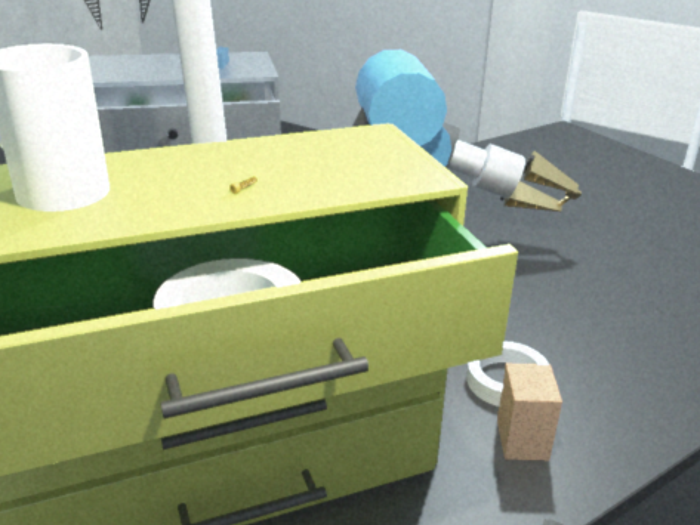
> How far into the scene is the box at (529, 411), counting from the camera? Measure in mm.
roughly 763 millimeters
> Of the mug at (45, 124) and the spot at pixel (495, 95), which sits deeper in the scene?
the spot at pixel (495, 95)
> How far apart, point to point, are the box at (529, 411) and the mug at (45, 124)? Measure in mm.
roughly 535 millimeters
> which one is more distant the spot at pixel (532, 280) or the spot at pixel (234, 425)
the spot at pixel (532, 280)
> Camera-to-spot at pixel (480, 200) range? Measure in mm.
roughly 1375 millimeters
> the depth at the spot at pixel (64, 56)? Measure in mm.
roughly 575 millimeters
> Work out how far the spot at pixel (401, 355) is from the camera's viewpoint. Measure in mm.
roughly 554 millimeters
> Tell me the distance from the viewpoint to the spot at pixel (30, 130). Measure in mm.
roughly 536 millimeters
